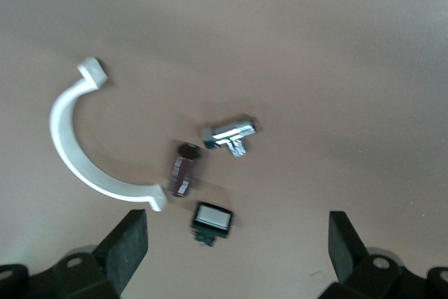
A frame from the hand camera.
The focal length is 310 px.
What's the planar correction from the current tool axis to the white curved clip (cm)? Format: JSON Use signs: + is right and up.
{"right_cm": -21.9, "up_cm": 0.5}
tcp to the white curved clip along the approach axis, how far
Use cm. Format: JSON
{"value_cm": 20.4}
